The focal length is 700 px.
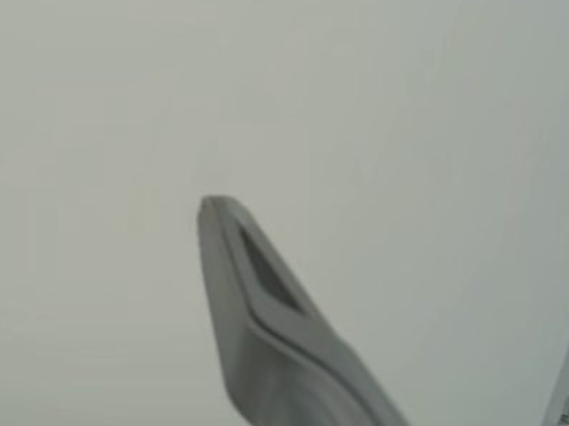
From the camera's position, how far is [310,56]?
0.534 meters

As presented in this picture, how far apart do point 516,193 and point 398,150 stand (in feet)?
0.281

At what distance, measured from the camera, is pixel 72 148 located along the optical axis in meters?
0.499

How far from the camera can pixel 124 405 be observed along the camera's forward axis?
0.557m

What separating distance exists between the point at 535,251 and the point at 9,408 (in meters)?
0.407

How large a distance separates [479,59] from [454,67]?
0.057ft

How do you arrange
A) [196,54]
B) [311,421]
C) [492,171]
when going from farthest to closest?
[492,171] > [196,54] > [311,421]

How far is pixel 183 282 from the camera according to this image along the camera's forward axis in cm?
54.3

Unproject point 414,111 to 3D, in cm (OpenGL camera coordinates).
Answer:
(8.8, 7.4, -56.2)

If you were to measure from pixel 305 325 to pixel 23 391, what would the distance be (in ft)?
1.652

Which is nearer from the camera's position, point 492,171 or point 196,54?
point 196,54

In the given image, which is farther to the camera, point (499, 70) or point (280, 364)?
point (499, 70)

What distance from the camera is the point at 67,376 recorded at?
540 mm

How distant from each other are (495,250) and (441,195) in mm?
56

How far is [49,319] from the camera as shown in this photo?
1.720ft

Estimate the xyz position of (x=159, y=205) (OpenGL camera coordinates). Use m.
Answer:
(-0.090, 0.004, -0.525)

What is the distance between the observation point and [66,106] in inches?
19.37

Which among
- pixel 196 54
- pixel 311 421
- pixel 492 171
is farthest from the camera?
pixel 492 171

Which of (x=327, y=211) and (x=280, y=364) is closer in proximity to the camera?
(x=280, y=364)

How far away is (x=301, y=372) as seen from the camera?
86 mm

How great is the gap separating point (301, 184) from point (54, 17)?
0.714ft

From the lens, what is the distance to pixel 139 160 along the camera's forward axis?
1.688 feet

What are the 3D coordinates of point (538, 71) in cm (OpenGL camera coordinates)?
(16.6, 9.9, -55.9)
